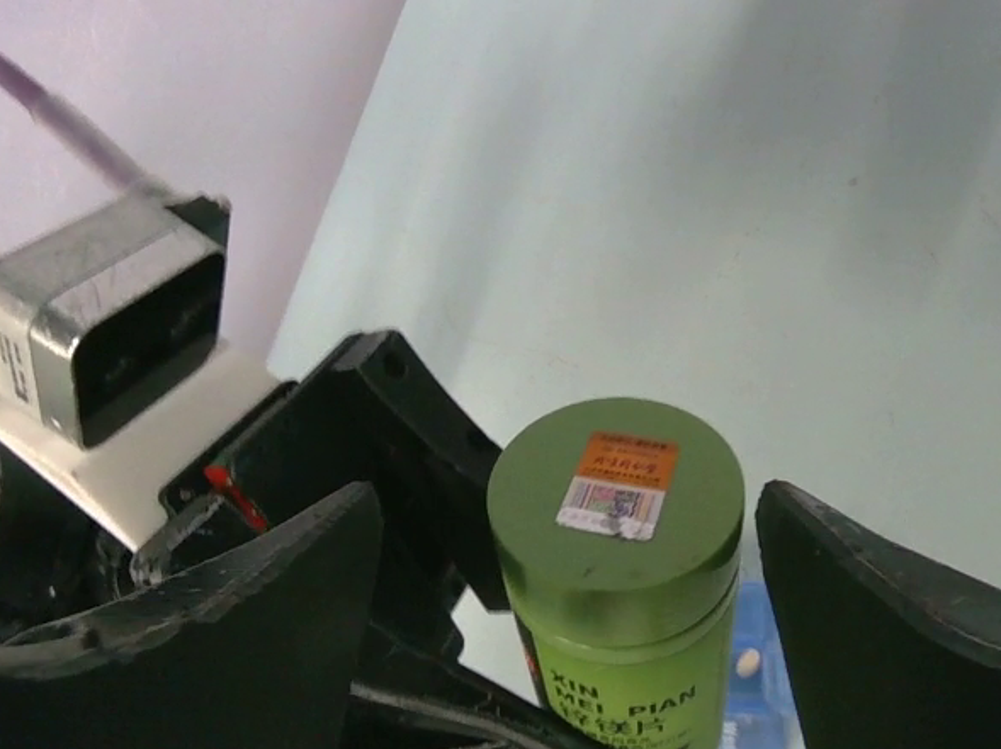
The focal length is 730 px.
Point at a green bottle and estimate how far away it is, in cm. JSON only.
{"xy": [617, 484], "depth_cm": 13.7}
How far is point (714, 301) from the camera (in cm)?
42.1
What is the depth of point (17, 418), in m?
0.163
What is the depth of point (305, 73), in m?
0.714
